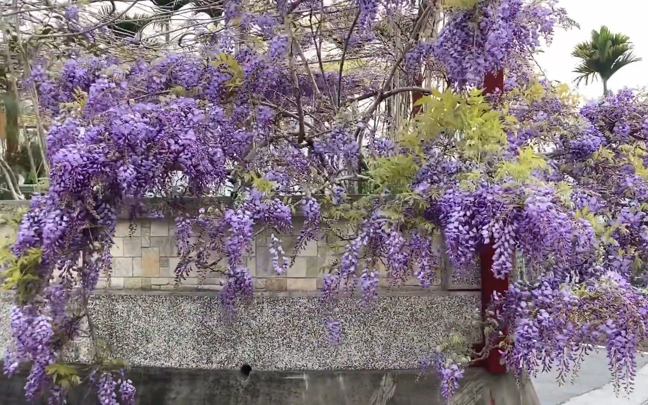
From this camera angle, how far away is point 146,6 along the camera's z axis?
13.7ft

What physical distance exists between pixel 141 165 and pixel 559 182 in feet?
7.71

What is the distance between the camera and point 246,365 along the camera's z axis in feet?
10.6

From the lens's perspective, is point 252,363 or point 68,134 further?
point 252,363

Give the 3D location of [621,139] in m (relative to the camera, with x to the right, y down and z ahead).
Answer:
(2.01, -0.43, 3.22)

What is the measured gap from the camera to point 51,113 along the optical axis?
355 cm

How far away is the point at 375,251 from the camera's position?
273 cm

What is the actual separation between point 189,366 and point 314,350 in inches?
33.9

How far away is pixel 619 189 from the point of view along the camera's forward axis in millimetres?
2885

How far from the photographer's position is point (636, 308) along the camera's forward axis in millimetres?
2223

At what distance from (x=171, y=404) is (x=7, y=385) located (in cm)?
125

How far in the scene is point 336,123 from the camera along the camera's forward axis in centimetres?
309

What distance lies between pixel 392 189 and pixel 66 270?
1824mm

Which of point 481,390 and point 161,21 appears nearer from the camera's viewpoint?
point 481,390

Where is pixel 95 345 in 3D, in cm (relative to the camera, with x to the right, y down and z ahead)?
(-134, 83, 279)

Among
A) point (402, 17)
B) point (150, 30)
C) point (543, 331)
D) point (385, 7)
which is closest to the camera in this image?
point (543, 331)

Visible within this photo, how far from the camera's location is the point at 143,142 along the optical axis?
2.41 m

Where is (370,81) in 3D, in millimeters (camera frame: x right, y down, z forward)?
(474, -1237, 4875)

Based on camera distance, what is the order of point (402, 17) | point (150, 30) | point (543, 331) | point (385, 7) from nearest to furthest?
point (543, 331), point (385, 7), point (402, 17), point (150, 30)

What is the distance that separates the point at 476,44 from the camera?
2.64 metres

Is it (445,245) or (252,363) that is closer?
(445,245)

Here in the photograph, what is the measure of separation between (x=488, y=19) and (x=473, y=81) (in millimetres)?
327

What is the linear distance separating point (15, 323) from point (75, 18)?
257cm
